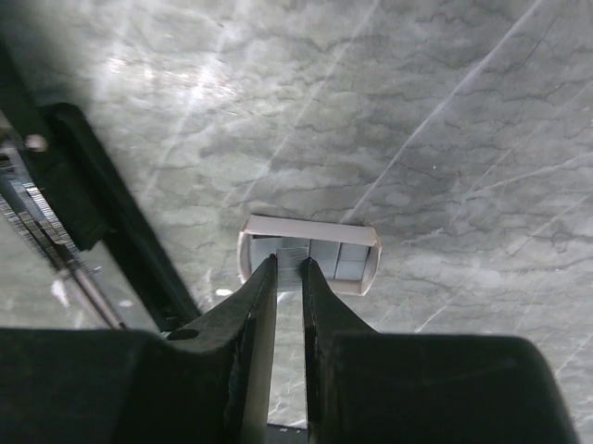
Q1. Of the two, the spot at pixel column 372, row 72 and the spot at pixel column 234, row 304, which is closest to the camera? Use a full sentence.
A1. In the comparison between the spot at pixel column 372, row 72 and the spot at pixel column 234, row 304, the closer to the camera is the spot at pixel column 234, row 304.

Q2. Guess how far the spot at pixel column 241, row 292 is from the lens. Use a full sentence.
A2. From where the picture was taken, the spot at pixel column 241, row 292 is about 10.3 cm away.

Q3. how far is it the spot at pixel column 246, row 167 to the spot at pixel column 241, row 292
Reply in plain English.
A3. Straight-line distance, the spot at pixel column 246, row 167 to the spot at pixel column 241, row 292: 5.9 cm.

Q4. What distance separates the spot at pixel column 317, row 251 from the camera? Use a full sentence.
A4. Looking through the camera, the spot at pixel column 317, row 251 is about 15.8 cm away.

